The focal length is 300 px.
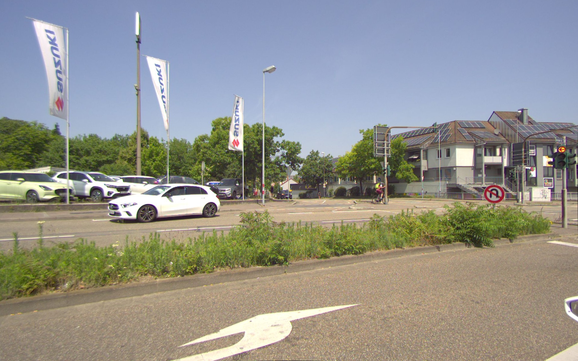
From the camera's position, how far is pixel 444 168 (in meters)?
44.4

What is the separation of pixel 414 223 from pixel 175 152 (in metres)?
79.2

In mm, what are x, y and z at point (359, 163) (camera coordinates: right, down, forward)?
(12370, -3365, 53812)

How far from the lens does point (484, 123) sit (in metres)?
46.8

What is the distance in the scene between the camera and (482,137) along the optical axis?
41.7m

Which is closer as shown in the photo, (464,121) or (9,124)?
(464,121)

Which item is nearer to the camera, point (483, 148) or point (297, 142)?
point (297, 142)

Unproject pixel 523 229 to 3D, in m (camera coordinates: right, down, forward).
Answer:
(7.26, 1.40, 9.24)

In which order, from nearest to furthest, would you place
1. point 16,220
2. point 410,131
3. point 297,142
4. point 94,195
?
point 16,220, point 94,195, point 297,142, point 410,131

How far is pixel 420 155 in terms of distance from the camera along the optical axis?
4700 cm

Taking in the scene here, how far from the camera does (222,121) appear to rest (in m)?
60.8

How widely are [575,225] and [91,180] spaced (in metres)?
21.9

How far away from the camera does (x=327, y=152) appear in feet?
239

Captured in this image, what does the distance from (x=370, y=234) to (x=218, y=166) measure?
3513 cm

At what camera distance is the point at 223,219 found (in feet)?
38.0

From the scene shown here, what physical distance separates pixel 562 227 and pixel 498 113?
42.8m

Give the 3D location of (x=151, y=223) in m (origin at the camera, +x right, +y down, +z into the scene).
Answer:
(-4.73, 1.33, 10.02)

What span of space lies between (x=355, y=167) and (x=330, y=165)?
1441 centimetres

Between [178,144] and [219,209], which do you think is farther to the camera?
[178,144]

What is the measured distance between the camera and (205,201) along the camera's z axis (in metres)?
12.9

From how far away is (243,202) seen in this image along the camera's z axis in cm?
2227

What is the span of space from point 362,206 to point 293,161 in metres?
14.0

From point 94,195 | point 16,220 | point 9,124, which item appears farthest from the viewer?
point 9,124
